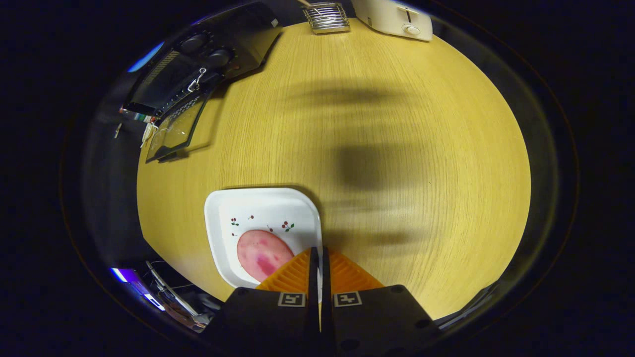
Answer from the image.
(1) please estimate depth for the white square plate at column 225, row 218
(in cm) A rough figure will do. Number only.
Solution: 17
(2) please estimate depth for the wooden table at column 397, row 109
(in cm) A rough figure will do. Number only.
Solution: 15
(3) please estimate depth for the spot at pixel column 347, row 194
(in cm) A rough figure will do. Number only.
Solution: 15
